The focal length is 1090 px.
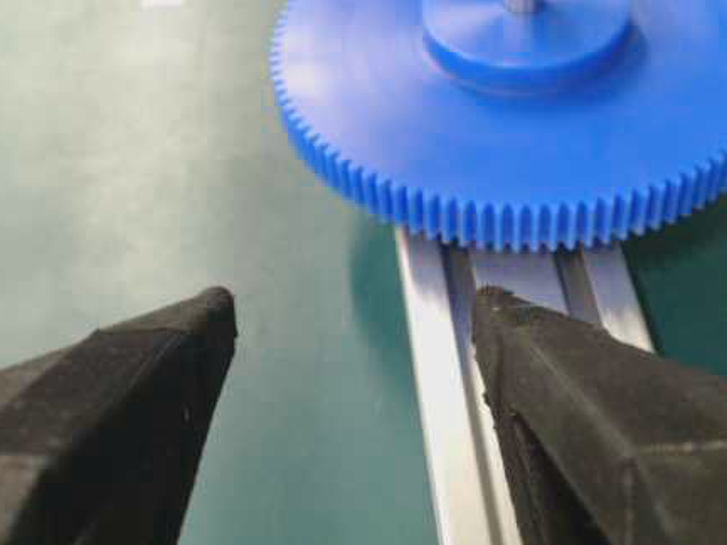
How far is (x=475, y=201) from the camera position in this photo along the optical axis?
0.282 meters

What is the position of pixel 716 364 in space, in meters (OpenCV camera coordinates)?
(0.098, 0.026, 0.305)

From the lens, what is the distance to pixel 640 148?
0.289 m

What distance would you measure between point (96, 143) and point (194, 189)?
0.047 meters

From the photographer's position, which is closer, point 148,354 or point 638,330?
point 148,354

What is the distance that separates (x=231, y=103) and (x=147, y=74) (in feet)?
0.133

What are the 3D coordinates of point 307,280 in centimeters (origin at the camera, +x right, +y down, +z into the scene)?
(-1.7, 0.2, 33.9)

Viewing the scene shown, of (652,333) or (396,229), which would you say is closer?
(652,333)

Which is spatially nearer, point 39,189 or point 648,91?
point 648,91

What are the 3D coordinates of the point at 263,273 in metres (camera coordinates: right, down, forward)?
(-0.031, 0.000, 0.343)

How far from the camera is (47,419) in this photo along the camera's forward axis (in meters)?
0.096

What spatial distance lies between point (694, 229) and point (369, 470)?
0.428ft

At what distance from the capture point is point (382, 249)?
1.133 feet

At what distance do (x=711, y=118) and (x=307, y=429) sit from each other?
0.453 ft

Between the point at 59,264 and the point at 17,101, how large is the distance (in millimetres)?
94

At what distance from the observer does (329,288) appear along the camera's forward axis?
0.336 m

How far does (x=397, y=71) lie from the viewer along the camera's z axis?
319 millimetres

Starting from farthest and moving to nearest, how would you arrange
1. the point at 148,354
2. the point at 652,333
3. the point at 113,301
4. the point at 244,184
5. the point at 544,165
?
1. the point at 244,184
2. the point at 113,301
3. the point at 652,333
4. the point at 544,165
5. the point at 148,354

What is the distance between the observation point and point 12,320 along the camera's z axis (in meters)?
0.339

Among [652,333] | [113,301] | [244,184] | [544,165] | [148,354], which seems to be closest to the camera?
[148,354]

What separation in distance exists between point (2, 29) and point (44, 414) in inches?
15.31

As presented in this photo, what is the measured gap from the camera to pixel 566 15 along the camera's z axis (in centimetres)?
31.4

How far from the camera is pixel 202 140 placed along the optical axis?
0.390 meters
